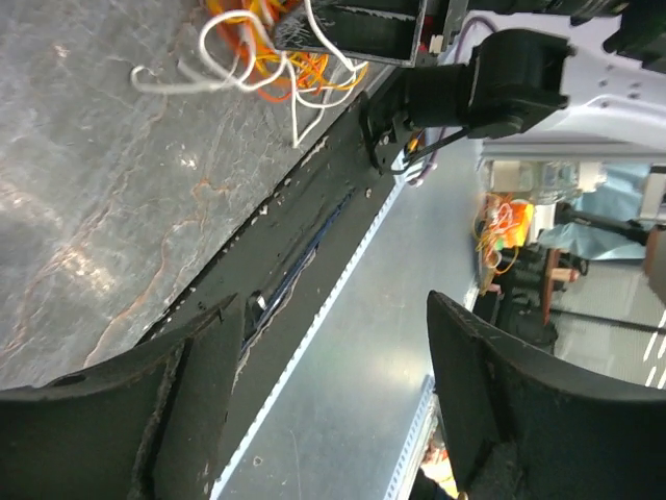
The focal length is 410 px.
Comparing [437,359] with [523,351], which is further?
[437,359]

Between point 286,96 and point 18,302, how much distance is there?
200 mm

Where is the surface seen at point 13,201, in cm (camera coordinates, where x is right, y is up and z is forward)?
(-12.7, 1.9, 15.6)

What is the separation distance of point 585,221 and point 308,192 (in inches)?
52.62

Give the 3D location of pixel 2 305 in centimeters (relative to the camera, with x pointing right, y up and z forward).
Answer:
(-13.2, -2.1, 15.8)

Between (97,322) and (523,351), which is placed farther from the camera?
(97,322)

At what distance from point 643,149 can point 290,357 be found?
641 millimetres

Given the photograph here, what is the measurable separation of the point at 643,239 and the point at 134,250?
60.70 inches

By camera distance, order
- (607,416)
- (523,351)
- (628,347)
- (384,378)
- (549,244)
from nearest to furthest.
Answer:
(607,416) → (523,351) → (384,378) → (549,244) → (628,347)

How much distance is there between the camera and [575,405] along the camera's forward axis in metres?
0.052

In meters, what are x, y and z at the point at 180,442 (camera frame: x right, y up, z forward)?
(-0.034, -0.041, 0.086)

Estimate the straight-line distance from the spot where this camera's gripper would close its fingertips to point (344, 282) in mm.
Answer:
234

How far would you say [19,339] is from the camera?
6.45 inches

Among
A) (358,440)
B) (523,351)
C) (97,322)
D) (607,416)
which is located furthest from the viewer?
(358,440)

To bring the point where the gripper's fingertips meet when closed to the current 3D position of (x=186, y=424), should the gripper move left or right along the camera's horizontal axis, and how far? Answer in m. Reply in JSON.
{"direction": "left", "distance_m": 0.031}

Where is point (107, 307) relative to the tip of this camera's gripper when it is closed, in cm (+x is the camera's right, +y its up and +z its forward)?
(-10.9, -0.8, 4.5)

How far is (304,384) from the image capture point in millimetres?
346

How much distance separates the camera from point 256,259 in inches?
10.98

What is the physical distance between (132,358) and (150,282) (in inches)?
5.35

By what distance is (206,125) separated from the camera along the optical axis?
0.754ft

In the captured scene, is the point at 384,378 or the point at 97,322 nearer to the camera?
the point at 97,322

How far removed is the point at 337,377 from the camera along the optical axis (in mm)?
394

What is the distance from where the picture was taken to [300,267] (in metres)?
0.318

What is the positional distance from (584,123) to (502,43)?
0.105 metres

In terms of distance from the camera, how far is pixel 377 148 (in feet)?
1.278

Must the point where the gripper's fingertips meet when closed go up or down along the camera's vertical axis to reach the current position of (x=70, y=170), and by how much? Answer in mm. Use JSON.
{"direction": "up", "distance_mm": 54}

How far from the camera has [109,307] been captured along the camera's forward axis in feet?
0.638
